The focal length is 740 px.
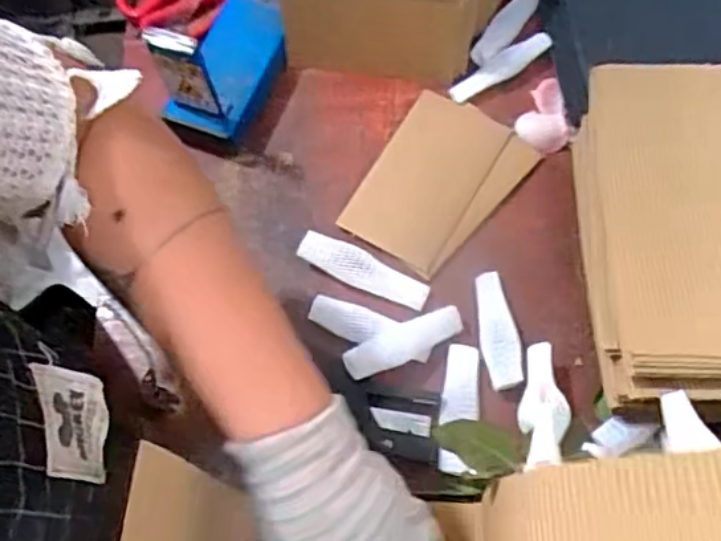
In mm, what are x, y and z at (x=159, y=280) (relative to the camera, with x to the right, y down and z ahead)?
(-93, 5, 342)

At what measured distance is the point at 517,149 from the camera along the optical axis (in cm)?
58.4

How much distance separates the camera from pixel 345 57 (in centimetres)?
60.9

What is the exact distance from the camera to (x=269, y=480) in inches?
13.18

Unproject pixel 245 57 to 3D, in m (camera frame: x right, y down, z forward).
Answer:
(-0.093, -0.173, 0.604)

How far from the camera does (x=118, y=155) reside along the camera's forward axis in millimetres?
339

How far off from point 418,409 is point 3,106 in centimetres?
31.0

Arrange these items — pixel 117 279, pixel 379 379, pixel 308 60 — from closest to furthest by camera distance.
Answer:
pixel 117 279 < pixel 379 379 < pixel 308 60

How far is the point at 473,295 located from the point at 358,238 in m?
0.096

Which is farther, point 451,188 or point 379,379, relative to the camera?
point 451,188

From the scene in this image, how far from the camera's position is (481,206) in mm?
564

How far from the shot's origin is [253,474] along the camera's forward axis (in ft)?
1.109

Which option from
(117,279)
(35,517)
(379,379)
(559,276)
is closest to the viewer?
(35,517)

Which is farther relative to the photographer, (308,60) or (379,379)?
(308,60)

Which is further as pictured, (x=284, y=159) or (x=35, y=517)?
(x=284, y=159)

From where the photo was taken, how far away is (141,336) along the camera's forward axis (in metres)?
0.548

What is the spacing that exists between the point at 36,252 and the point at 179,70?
208 mm

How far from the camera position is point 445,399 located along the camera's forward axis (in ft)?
1.653

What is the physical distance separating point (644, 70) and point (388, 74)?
0.205 meters

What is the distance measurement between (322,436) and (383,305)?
20.7 centimetres

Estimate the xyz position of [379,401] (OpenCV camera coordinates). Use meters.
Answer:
(0.013, 0.087, 0.495)

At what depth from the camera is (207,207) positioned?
361mm

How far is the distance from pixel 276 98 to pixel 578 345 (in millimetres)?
306
